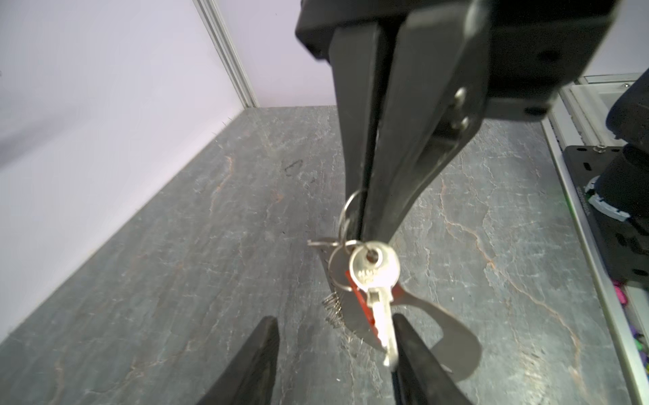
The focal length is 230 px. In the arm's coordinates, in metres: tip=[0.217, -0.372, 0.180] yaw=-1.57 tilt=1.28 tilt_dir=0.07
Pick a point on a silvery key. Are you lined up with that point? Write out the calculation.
Silvery key: at (374, 273)
Spot straight below the gripper: (369, 397)
Error right in the picture ≈ 0.024 m
Error up in the picture ≈ 0.010 m
Picture right, in the arm's axes = (cos(yaw), sin(yaw)) = (cos(-1.57), sin(-1.57)) = (0.001, -1.000)
Picture up, in the arm's axes = (-sin(yaw), cos(yaw)) = (1.000, 0.001)
Move = error right × picture right + error up × picture up = 0.024 × (0.001, -1.000) + 0.010 × (1.000, 0.001) = (0.010, -0.024) m
Target = tip + move = (0.217, -0.372) + (0.010, -0.024) = (0.227, -0.396) m
Distance to move = √(0.010² + (-0.024)²) = 0.026 m
Lined up (within 0.02 m)? 0.026 ≥ 0.02, so no
